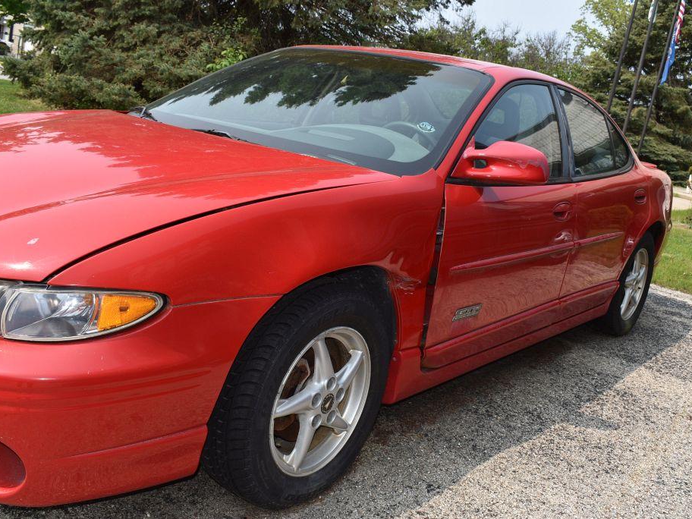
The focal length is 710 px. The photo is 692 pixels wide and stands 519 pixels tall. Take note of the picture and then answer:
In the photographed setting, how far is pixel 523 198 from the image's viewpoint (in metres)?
3.04

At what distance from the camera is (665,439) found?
3375 millimetres

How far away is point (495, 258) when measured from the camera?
2881 millimetres

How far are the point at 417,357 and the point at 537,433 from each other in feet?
3.06

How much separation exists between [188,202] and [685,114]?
28043 millimetres

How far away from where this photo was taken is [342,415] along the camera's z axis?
2.50 metres

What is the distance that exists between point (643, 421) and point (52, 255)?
2.98 metres

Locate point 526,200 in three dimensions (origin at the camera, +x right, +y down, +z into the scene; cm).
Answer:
(78, -25, 305)

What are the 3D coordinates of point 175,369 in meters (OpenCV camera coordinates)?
(-0.43, 0.28, 1.80)

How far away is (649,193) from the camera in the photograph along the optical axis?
4.48m

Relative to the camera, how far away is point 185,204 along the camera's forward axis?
6.33ft

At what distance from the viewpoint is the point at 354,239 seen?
2.24m

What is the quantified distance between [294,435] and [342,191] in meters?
0.83

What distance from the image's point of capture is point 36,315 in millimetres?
1681

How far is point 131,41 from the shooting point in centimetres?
1199

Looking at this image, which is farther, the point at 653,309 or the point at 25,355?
the point at 653,309

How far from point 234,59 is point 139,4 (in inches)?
78.4

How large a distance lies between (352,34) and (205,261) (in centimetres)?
1130

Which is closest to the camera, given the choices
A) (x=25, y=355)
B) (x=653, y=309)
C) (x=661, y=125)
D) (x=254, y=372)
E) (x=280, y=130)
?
(x=25, y=355)

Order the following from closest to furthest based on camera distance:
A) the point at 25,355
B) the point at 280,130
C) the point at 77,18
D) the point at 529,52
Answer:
the point at 25,355 < the point at 280,130 < the point at 77,18 < the point at 529,52

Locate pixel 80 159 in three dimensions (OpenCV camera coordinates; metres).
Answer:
(-0.85, -0.32, 2.30)

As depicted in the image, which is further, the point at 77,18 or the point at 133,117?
the point at 77,18

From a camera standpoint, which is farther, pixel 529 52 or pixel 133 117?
pixel 529 52
